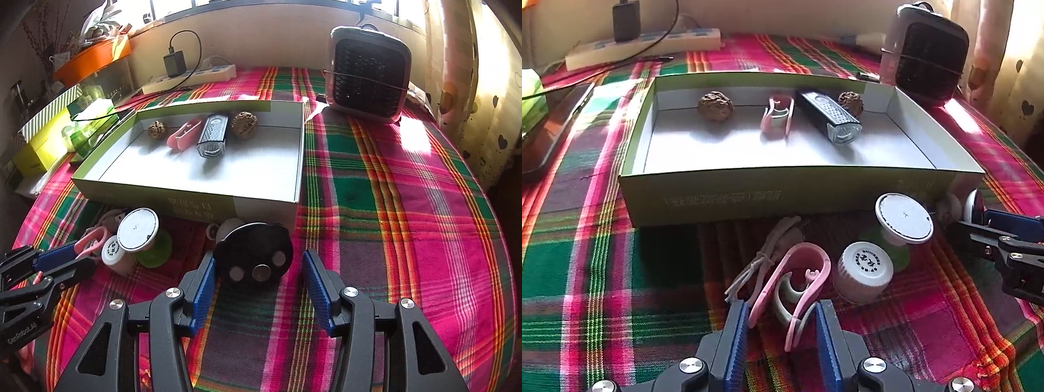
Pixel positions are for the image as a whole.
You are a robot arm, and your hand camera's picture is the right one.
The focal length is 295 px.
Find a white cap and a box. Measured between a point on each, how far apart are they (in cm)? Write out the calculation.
White cap: pixel (864, 266), depth: about 13.4 cm
Box: pixel (781, 196), depth: about 15.5 cm
Gap in the image plane: about 5.2 cm
Depth gap = 15.5 - 13.4 = 2.1 cm
Straight-line distance = sqrt(gap in the image plane^2 + depth gap^2) = sqrt(5.2^2 + 2.1^2) = 5.6 cm
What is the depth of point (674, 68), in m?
0.31
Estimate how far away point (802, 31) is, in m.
0.50
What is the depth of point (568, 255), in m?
0.13
